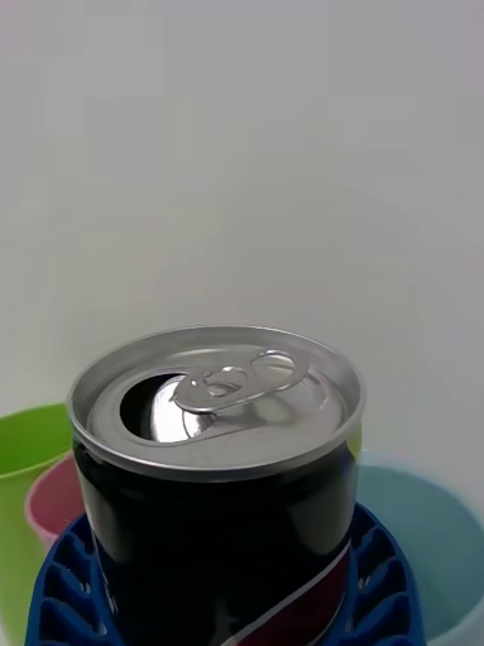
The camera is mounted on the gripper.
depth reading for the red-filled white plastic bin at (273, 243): not in view
light blue bin pixel: (447, 565)
lens-to-surface at (207, 296) distance: 0.405 m
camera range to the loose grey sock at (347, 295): no loose grey sock in view
